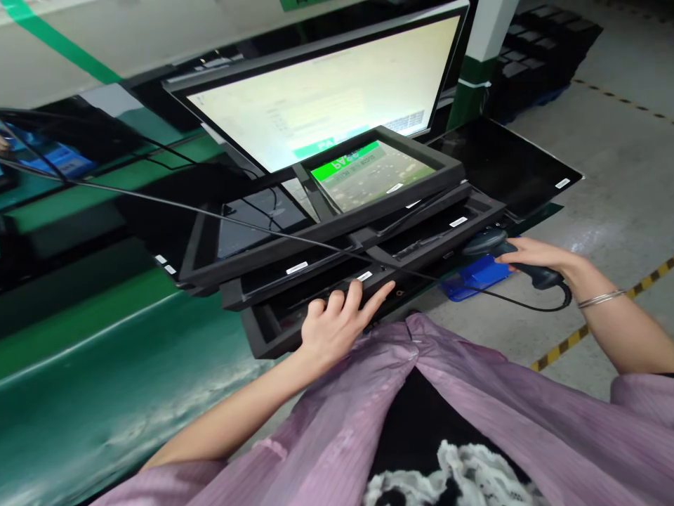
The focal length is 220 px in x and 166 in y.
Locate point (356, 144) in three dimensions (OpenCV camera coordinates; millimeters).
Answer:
(48, -319, 504)

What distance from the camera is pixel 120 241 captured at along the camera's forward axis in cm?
72.1

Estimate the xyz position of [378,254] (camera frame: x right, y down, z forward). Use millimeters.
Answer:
(62, 3, 323)

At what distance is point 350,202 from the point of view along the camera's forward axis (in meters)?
0.358

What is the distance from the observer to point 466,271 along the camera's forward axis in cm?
72.6

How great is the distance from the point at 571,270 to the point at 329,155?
0.536m

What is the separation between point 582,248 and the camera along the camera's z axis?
1053mm

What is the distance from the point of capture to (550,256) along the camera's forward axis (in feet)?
0.817

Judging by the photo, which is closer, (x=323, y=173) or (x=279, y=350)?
(x=279, y=350)

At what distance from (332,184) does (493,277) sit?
0.761 meters

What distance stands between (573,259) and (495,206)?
147mm

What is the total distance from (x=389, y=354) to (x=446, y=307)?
3.018 feet

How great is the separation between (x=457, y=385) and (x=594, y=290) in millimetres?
241

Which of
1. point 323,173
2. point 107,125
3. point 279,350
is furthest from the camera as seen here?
point 107,125

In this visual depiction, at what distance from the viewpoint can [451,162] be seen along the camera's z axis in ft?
0.934

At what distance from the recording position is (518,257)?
283 millimetres

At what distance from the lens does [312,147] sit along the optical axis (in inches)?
19.21

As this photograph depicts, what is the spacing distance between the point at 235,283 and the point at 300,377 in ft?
0.611

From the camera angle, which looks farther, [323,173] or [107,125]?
[107,125]

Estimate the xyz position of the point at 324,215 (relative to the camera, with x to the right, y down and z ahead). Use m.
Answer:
(-0.014, -0.072, 0.340)

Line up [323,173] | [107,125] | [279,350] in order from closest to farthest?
[279,350], [323,173], [107,125]

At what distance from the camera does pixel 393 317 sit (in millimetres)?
1158
